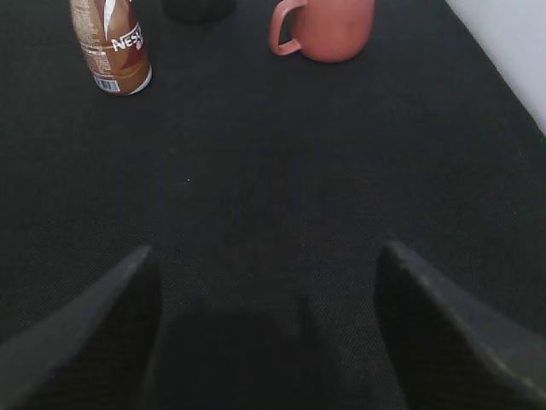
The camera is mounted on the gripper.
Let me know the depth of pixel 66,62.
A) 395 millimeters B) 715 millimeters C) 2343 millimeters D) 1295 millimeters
A
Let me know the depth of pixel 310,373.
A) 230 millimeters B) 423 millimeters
A
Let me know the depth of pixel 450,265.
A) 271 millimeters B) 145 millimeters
A
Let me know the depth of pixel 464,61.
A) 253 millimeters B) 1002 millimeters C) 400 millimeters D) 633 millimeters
C
